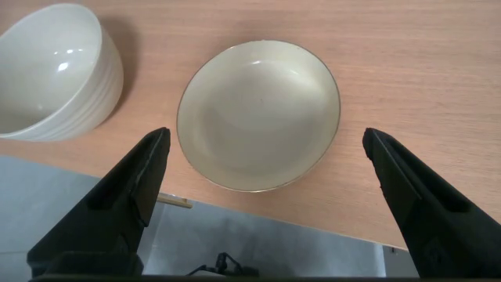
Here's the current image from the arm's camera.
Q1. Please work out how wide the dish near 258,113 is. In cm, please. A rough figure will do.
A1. 14 centimetres

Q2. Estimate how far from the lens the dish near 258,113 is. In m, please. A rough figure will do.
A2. 0.24 metres

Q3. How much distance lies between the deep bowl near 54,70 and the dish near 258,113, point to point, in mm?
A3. 252 millimetres

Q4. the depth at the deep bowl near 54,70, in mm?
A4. 296 millimetres

